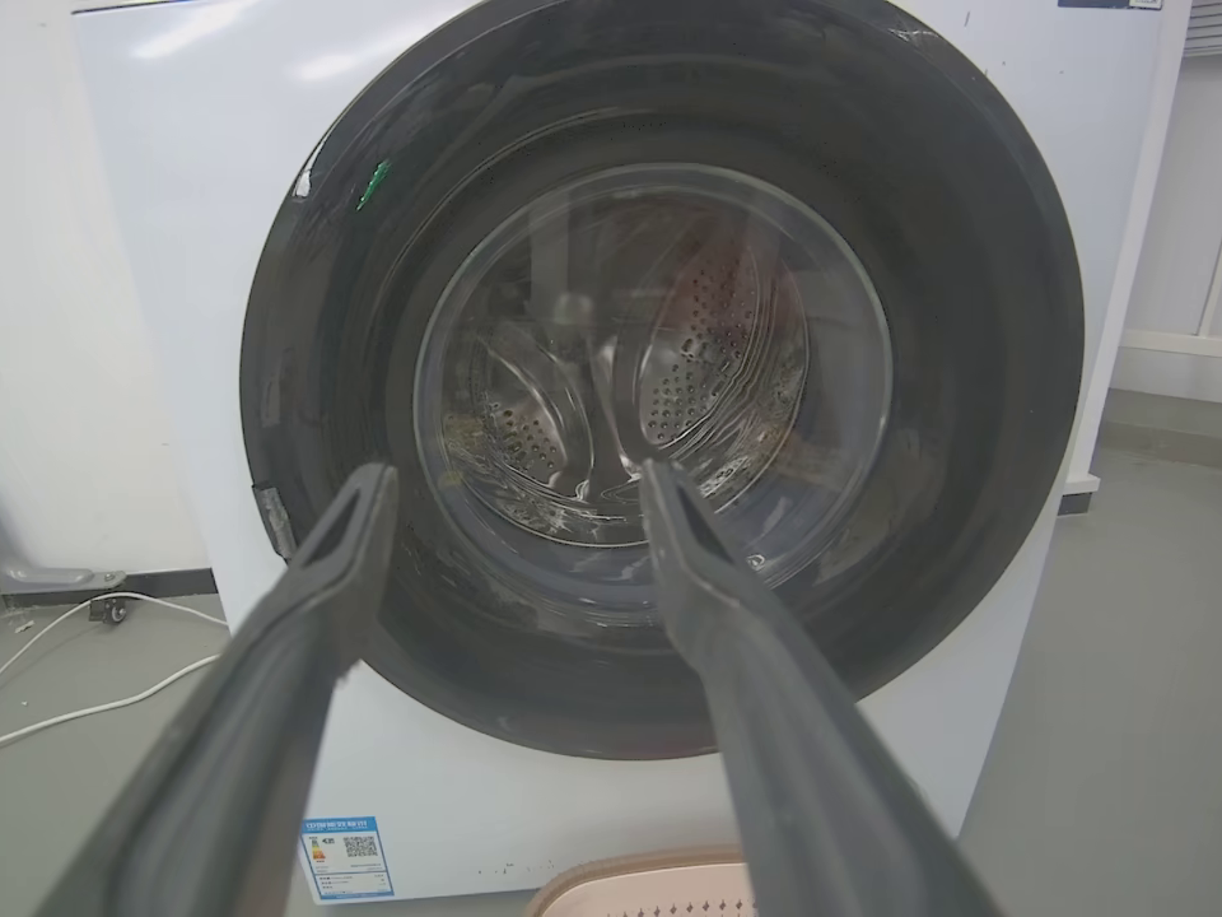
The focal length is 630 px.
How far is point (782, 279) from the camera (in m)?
0.41
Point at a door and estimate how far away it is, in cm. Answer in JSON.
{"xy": [332, 331], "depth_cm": 35.2}
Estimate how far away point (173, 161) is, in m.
0.34
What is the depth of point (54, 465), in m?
1.00
